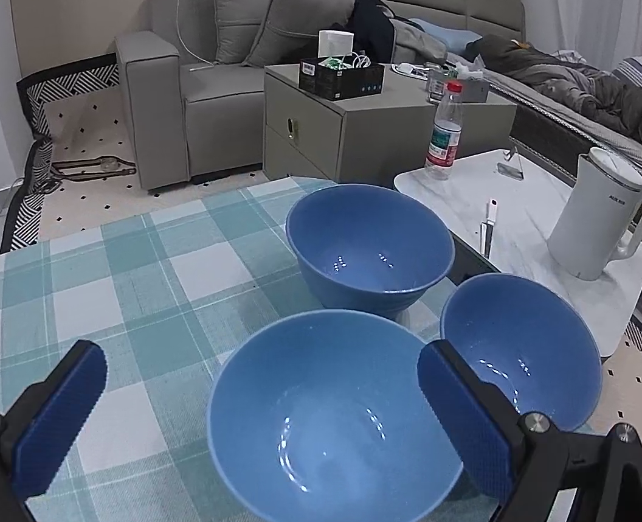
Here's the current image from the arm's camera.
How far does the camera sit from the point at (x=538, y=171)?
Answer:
Roughly 99.4 centimetres.
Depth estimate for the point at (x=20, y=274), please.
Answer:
Roughly 36.2 centimetres.
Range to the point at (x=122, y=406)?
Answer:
Roughly 27.8 centimetres.
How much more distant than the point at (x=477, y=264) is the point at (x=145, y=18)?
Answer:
Roughly 74.5 centimetres.
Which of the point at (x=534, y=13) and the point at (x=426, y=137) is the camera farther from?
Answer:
The point at (x=534, y=13).
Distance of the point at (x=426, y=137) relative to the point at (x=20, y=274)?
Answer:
Roughly 92.0 centimetres.
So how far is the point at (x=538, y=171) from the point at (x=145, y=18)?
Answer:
Roughly 182.7 centimetres.
